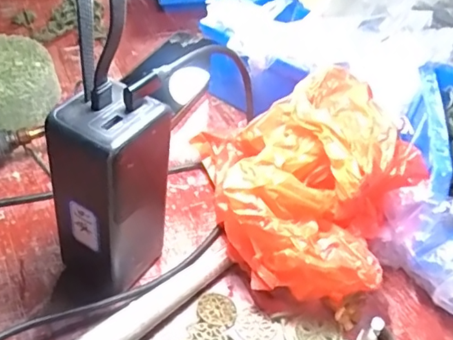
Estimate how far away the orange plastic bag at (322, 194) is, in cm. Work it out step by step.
Edge pixels: (274, 102), (374, 289)
Real span ≈ 14.9 cm
Apparent span = √((374 - 274)² + (289 - 102)²) = 212 px
Focal length ≈ 540 px
Distance from the camera = focal length × real span / apparent span = 540 × 14.9 / 212 = 38.0 cm
